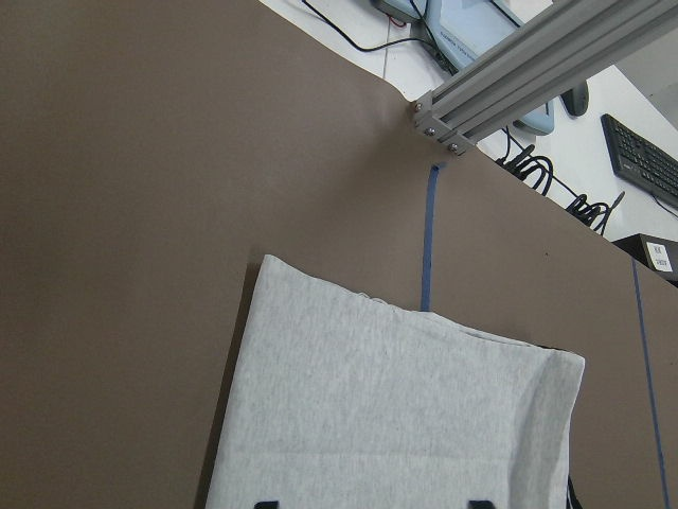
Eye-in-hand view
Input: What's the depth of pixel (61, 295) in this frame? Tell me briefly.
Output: That's 25.5 centimetres.
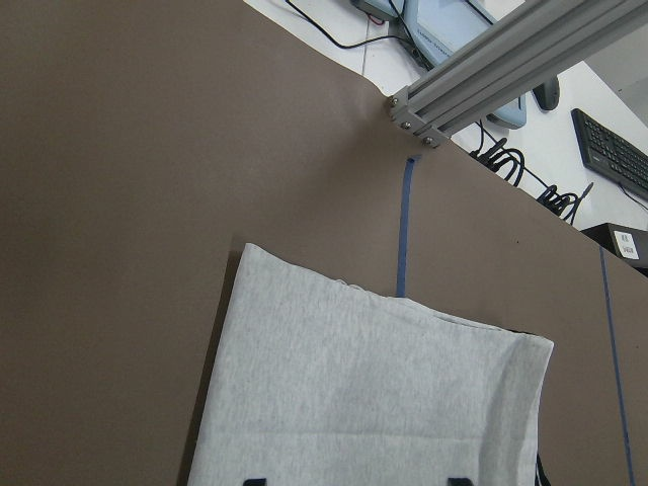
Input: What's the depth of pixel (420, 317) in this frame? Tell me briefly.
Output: That's 41.7 centimetres.
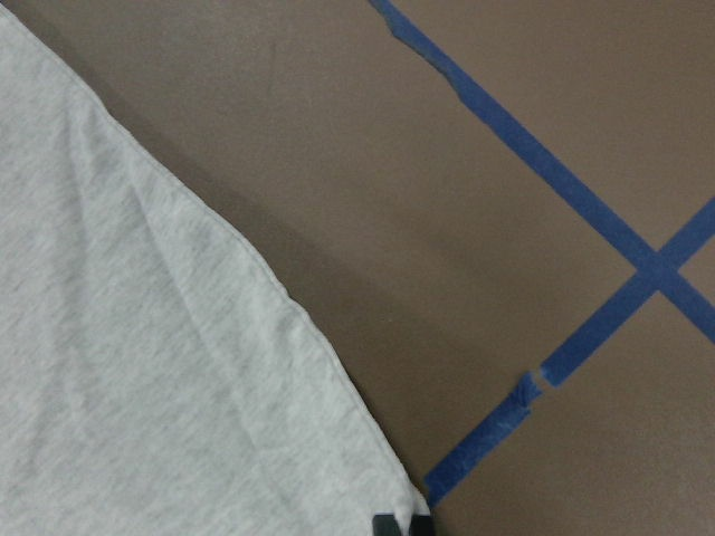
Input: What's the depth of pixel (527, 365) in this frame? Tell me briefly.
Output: That's 19.8 centimetres.
